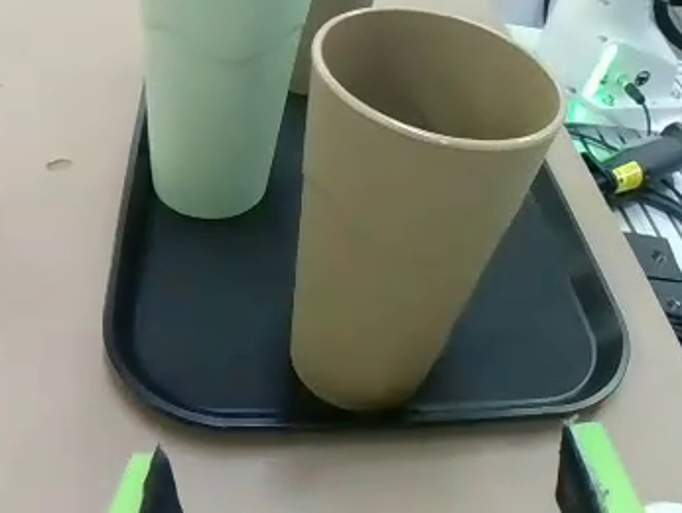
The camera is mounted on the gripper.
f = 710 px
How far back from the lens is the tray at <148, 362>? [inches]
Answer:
12.3
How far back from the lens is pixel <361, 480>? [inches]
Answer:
11.5
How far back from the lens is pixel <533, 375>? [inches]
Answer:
13.4
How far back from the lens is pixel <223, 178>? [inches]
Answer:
14.2
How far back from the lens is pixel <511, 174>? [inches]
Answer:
8.2
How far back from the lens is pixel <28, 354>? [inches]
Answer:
12.0
